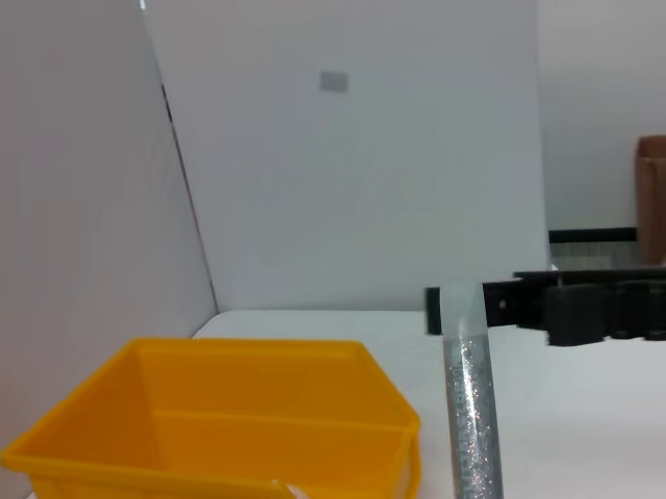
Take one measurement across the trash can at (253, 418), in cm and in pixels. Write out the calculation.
True size ≈ 24.2 cm
Edges: (41, 418), (418, 418)
Size in the image = 418 - 41 = 377 px
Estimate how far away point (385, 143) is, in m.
0.669
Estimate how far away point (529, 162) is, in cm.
63.8
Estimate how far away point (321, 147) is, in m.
0.688
